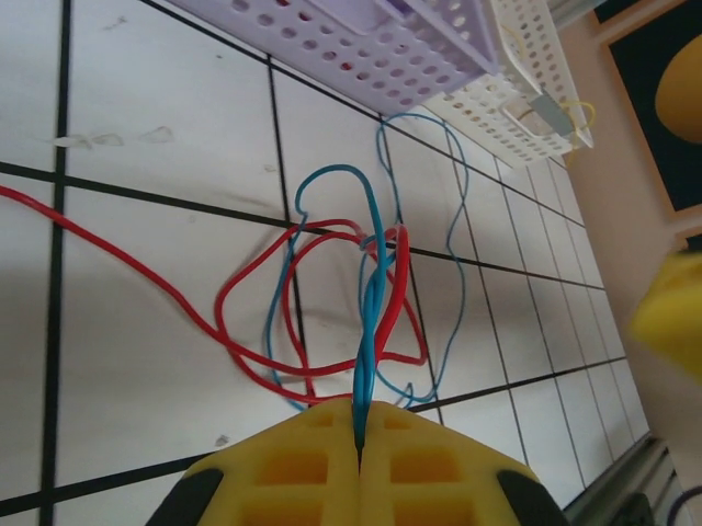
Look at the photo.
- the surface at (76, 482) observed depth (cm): 13
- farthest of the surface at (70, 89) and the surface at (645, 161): surface at (645, 161)
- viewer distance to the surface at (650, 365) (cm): 65
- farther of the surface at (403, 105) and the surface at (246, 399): surface at (403, 105)
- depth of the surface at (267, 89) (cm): 24
